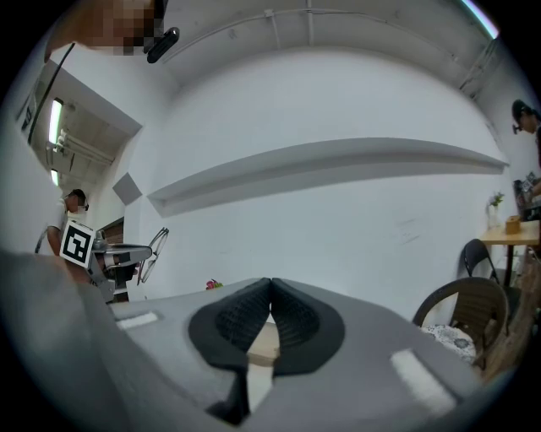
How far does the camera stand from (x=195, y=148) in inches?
26.59

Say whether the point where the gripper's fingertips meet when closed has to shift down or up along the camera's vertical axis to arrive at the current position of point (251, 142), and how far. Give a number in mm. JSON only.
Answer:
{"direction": "up", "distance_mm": 417}

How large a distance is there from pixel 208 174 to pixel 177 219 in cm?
45.1

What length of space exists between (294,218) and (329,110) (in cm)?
61.5

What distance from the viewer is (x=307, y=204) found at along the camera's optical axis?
25.45 inches

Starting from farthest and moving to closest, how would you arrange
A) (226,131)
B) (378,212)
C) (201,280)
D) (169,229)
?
(169,229) > (201,280) > (226,131) > (378,212)

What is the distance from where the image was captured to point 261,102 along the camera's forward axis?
64.0cm

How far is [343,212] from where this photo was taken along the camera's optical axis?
0.602 metres

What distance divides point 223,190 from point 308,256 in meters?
0.624

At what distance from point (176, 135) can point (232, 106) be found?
51.1 centimetres

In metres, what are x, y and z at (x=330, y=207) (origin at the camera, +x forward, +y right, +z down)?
(0.620, 0.301, -0.036)

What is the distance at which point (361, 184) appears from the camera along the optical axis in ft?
1.974

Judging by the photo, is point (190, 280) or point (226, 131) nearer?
point (226, 131)

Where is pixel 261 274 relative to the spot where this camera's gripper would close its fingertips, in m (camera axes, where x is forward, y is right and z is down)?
(0.532, -0.045, 0.269)

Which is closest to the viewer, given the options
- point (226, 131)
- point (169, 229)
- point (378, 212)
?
point (378, 212)

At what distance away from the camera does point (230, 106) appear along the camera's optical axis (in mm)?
692

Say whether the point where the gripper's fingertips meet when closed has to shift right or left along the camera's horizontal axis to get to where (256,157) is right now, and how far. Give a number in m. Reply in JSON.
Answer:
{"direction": "left", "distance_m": 0.065}

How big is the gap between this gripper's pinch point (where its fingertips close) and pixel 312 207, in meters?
0.582

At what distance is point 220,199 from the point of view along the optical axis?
0.758 metres

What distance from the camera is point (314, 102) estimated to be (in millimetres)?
566

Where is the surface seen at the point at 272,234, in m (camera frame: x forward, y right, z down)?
(0.659, 0.006, 0.104)

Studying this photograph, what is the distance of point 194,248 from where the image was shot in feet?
2.455

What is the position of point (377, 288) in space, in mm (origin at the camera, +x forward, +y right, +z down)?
(501, 559, 391)

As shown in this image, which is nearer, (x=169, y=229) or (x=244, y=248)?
(x=244, y=248)

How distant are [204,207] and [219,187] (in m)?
0.159

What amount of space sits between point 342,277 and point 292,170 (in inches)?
24.57

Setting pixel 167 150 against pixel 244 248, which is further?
pixel 167 150
